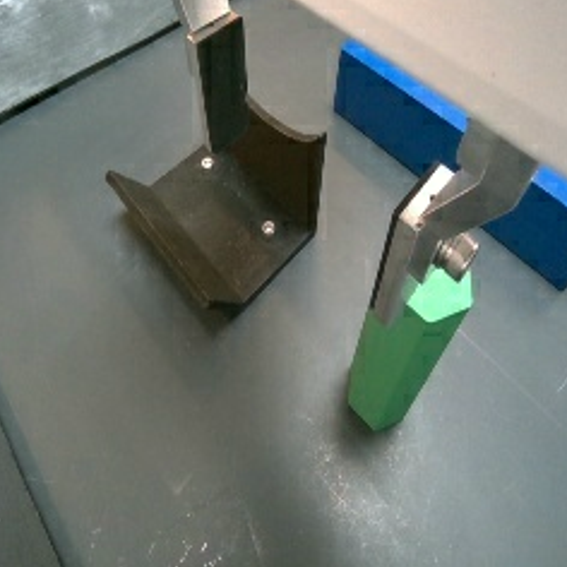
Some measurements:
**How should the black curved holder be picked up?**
Grip one raised side wall

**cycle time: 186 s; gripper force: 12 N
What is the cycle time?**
The cycle time is 186 s.

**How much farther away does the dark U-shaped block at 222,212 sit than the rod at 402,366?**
About 4.7 inches.

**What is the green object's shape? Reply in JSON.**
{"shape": "hexagonal prism"}

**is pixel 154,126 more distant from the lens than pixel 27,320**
Yes.

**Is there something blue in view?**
Yes, there is a blue object near the edge of the view.

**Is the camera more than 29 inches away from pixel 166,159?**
No.

